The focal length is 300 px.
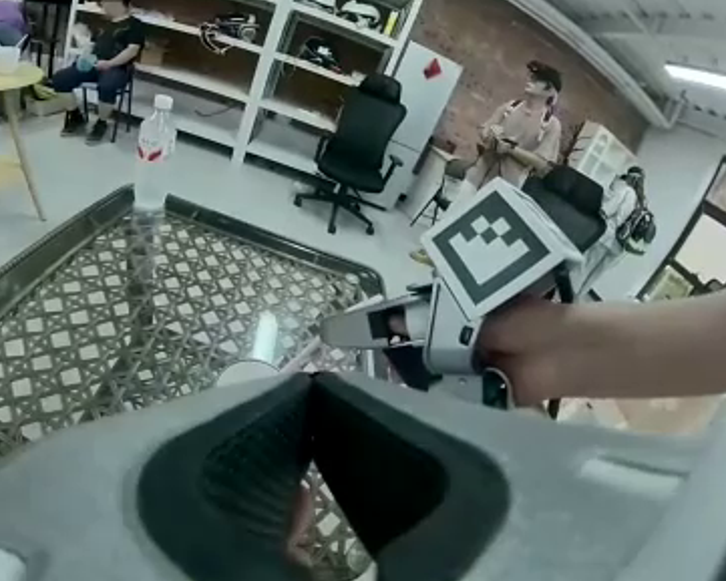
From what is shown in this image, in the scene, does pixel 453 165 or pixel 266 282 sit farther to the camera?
pixel 453 165

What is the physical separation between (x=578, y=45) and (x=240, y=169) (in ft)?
12.729

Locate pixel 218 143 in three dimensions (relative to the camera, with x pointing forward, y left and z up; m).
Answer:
(2.501, 1.395, 1.406)

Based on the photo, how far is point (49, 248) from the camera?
12.87 inches

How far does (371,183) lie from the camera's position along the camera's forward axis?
6.602 ft

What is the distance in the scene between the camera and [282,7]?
1.612 metres

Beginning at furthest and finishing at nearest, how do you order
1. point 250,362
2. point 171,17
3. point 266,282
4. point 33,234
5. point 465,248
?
point 171,17
point 33,234
point 266,282
point 250,362
point 465,248

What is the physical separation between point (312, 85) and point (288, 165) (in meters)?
0.845

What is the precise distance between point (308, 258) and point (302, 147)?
2.564 m

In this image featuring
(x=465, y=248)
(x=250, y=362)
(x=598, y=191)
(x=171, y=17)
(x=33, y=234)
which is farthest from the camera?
(x=171, y=17)

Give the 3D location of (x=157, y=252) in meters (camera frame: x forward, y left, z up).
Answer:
(0.464, 0.363, 0.057)

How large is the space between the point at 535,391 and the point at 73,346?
0.478 metres

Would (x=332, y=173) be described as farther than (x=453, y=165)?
No

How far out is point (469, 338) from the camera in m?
0.176

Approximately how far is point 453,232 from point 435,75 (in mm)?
2689

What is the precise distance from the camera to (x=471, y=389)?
189 mm

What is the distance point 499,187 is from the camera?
6.78 inches

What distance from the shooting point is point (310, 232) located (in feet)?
6.721

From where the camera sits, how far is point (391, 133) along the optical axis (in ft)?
7.114

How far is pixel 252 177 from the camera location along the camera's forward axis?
227.5cm

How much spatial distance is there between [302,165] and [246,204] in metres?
0.831

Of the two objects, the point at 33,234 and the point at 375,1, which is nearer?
the point at 33,234

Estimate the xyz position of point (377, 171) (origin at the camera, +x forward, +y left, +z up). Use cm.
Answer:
(224.9, -12.5, 91.5)
